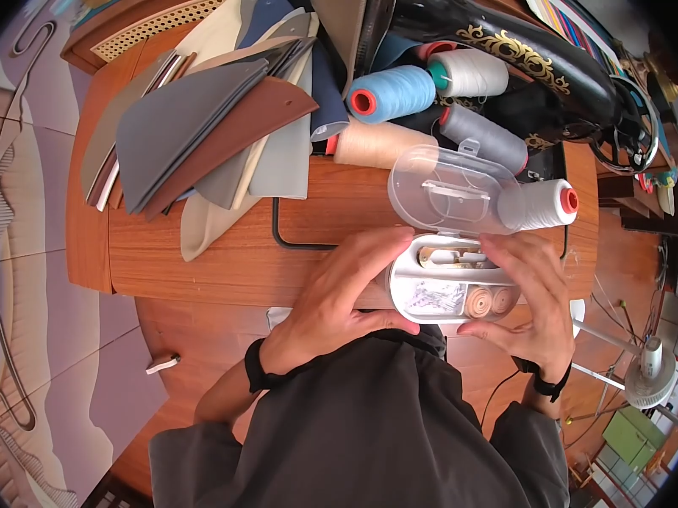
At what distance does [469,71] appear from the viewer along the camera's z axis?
209mm

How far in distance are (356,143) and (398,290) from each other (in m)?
0.13

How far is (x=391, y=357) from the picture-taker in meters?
0.37

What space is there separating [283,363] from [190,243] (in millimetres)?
165

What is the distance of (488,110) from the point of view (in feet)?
0.86

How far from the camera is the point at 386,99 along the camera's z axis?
185mm

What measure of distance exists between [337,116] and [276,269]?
6.51 inches

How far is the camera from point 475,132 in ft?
0.76

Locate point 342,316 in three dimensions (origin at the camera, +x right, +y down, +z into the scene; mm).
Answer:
(3, 48, 197)

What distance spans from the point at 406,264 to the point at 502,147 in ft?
0.59

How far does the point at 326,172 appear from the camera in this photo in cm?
27.2

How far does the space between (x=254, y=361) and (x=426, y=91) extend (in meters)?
0.34

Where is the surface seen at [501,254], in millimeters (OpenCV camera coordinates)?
(124, -1, 170)

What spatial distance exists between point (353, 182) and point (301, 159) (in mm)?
84

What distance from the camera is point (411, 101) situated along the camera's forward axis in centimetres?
20.6

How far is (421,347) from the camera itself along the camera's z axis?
447mm

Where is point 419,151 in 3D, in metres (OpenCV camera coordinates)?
(0.078, -0.099, 0.229)

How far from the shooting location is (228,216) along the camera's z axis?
23.6cm
